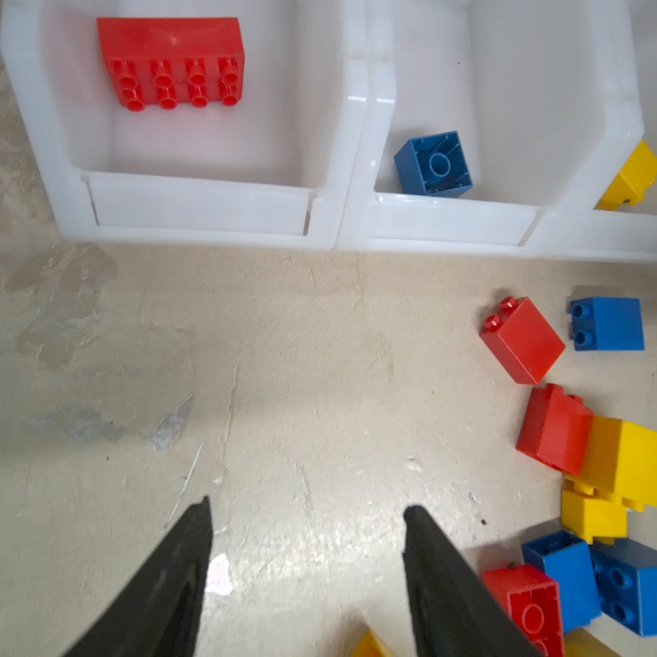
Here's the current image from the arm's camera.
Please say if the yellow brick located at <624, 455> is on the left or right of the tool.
Right.
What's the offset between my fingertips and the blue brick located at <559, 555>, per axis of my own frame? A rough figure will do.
Right by 14 cm, then down by 12 cm, then forward by 7 cm.
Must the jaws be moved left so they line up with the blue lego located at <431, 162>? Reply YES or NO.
NO.
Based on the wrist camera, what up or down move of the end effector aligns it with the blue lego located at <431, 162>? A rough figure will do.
Up by 7 cm.
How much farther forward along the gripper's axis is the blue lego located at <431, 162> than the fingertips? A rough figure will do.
16 cm.
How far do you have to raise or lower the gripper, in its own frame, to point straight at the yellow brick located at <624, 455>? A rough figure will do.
Down by 7 cm.
